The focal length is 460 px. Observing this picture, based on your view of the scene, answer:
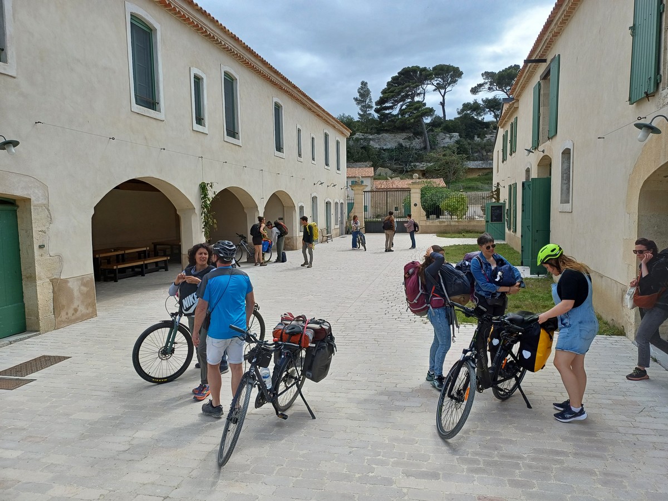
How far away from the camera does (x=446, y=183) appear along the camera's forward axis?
61750 millimetres

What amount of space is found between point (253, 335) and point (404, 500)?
1.77 m

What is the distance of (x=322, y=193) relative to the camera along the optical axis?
25234 mm

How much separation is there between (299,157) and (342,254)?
526cm

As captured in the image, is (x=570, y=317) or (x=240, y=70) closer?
(x=570, y=317)

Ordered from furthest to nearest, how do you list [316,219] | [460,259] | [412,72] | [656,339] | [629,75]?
[412,72]
[316,219]
[460,259]
[629,75]
[656,339]

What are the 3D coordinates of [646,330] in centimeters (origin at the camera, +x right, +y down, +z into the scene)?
(352, 90, 518)

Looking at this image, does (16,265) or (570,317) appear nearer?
(570,317)

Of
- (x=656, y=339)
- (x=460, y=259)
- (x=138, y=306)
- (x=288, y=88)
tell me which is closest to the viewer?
(x=656, y=339)

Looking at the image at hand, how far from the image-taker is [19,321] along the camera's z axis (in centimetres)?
746

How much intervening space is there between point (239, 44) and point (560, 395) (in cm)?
1350

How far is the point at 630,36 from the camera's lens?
6.35 m

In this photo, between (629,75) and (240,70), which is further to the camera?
(240,70)

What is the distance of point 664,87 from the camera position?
540 cm

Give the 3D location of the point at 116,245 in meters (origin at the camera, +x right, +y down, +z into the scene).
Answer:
(-7.48, -0.18, 15.85)

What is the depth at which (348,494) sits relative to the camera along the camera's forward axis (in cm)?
323

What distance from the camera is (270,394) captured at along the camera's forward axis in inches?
162

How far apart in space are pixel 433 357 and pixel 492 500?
201cm

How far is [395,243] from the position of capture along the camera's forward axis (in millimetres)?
23719

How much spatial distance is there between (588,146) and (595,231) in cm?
165

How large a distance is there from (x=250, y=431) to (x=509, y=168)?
65.8 feet

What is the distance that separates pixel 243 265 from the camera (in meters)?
16.2

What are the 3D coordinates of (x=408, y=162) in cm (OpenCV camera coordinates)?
(1113, -1311, 6844)
